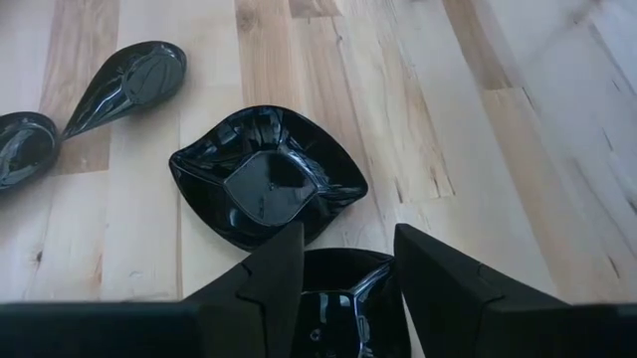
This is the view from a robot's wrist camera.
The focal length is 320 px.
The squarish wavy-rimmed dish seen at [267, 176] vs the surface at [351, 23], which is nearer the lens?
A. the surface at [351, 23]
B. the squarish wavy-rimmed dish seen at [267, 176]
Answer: B.
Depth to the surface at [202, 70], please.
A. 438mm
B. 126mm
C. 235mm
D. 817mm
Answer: C.
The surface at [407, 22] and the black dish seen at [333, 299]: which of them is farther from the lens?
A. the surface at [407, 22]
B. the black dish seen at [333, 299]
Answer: A.
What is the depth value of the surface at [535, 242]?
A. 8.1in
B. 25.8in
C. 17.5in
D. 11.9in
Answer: A.
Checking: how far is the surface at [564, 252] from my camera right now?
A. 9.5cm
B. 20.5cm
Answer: B.
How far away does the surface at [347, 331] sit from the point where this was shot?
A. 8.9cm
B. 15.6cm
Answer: B.
